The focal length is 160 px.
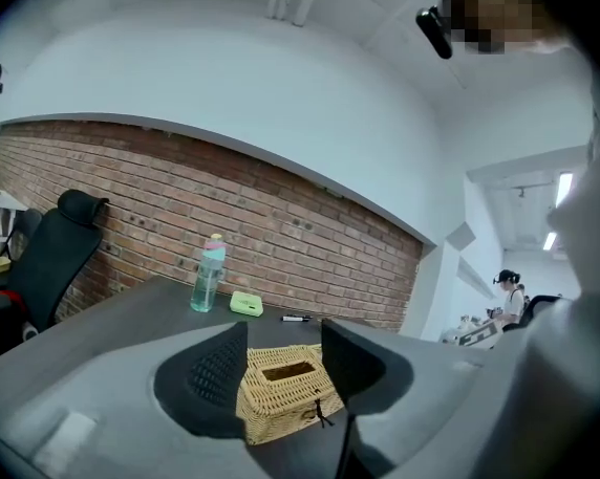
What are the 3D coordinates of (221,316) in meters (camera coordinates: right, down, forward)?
(-0.274, 0.271, 0.485)

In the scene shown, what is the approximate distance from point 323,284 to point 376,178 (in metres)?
0.667

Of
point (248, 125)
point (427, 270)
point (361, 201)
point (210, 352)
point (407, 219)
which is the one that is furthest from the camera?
point (427, 270)

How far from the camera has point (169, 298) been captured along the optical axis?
0.440 metres

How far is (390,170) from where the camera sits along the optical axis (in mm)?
876

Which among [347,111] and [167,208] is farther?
[347,111]

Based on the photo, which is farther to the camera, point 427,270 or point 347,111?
point 427,270

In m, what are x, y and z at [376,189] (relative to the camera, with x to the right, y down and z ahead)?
(0.424, -0.281, 0.825)

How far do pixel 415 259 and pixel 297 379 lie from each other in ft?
4.477

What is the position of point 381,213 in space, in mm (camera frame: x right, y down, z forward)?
(492, -160, 904)

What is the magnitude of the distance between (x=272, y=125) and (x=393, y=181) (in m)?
0.763

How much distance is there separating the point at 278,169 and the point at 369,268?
2.669 ft

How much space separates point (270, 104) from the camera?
620 millimetres

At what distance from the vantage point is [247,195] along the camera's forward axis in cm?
72.3

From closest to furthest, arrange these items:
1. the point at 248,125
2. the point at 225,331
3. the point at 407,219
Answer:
the point at 225,331 → the point at 248,125 → the point at 407,219

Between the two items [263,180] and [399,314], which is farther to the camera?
[399,314]

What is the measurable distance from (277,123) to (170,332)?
2.881ft

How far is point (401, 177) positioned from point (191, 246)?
126.8 centimetres

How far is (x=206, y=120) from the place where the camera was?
52.4cm

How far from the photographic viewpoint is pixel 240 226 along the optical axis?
0.715 m

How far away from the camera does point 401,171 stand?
35.97 inches

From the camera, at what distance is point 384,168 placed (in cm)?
85.6

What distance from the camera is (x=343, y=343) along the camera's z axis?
0.086 m
